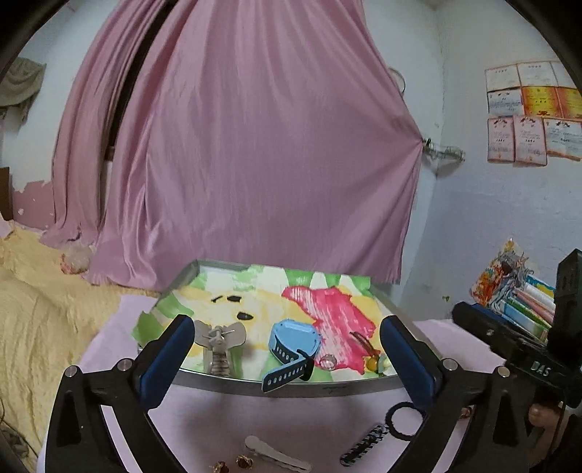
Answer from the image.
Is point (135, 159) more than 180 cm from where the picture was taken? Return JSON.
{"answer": false}

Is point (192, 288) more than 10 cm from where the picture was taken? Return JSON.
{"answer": true}

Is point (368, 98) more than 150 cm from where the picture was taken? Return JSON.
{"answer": false}

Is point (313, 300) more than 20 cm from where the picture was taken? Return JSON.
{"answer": true}

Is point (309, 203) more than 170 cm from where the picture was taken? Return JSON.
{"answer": false}

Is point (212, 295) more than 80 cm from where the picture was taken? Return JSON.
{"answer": false}

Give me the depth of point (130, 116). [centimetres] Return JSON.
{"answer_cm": 67.8}

